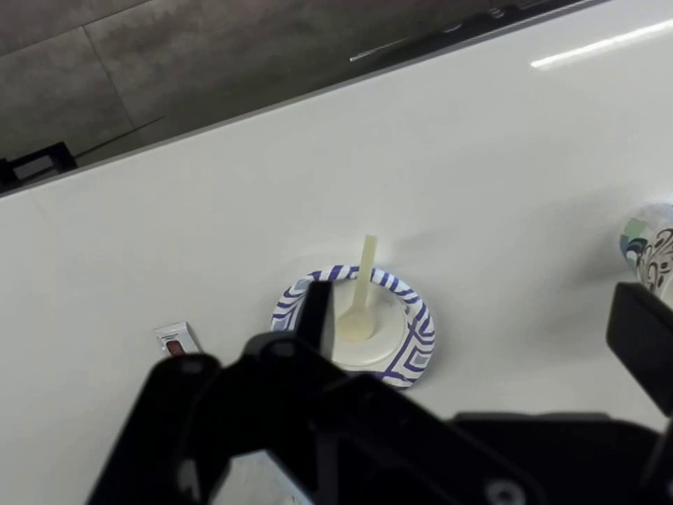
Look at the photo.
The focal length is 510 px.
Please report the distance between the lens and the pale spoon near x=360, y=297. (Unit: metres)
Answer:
Roughly 0.471 metres.
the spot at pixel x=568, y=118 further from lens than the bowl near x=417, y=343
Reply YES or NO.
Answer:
NO.
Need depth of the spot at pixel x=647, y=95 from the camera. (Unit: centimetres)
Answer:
Around 38.6 centimetres.
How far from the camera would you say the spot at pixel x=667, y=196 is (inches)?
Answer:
16.5 inches from the camera.
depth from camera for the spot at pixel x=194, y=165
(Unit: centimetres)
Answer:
The spot at pixel x=194, y=165 sits about 45.5 centimetres away.
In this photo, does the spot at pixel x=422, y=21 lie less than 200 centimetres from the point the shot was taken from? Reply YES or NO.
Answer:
YES.
